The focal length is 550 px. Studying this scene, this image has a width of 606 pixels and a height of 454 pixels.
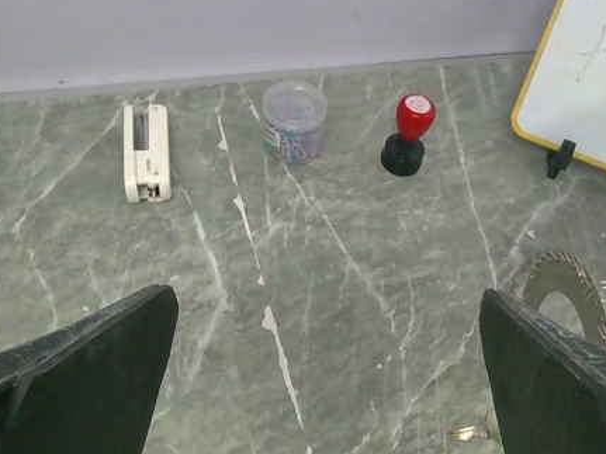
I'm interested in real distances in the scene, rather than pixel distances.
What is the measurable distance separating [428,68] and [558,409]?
1.986ft

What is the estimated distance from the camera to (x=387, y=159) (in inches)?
21.05

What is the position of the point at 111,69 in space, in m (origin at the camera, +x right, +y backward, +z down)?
(-0.198, -0.591, -0.164)

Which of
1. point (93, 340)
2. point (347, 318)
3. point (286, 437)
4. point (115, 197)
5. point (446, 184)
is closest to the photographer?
point (93, 340)

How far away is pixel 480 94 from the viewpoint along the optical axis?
24.71 inches

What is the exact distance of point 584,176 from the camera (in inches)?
22.09

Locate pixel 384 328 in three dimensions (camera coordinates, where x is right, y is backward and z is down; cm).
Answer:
(6.5, -43.5, 8.1)

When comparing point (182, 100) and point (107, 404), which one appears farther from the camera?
point (182, 100)

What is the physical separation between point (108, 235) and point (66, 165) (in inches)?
3.56

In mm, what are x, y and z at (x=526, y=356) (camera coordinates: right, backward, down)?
(49, -115, 28)

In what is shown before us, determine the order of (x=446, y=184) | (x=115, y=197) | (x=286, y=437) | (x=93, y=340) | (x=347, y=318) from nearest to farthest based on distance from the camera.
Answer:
1. (x=93, y=340)
2. (x=286, y=437)
3. (x=347, y=318)
4. (x=115, y=197)
5. (x=446, y=184)

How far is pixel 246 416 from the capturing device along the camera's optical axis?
1.264ft

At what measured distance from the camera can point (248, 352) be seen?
16.32 inches

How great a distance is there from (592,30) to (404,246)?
1.035 ft

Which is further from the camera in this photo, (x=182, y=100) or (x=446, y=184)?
(x=182, y=100)

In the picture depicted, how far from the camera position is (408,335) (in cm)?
43.3

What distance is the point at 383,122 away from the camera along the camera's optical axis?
1.913ft

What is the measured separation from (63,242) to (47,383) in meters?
0.397

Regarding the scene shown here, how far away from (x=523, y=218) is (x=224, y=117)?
31.3 cm

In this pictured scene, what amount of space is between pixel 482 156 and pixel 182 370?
0.366 metres

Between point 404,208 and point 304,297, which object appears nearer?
point 304,297

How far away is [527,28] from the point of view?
687 mm

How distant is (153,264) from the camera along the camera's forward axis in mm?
454
